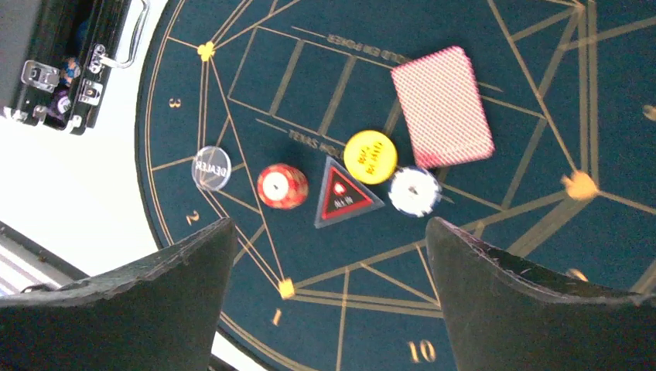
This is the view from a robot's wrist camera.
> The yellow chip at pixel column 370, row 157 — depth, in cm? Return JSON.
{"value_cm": 32.5}
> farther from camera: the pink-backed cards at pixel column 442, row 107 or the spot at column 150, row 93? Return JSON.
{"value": "spot at column 150, row 93"}
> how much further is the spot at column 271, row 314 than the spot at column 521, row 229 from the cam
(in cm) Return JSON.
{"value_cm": 6.6}
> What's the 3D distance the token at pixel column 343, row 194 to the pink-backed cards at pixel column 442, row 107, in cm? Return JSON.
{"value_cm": 12.2}
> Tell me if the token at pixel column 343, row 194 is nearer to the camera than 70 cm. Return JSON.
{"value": true}
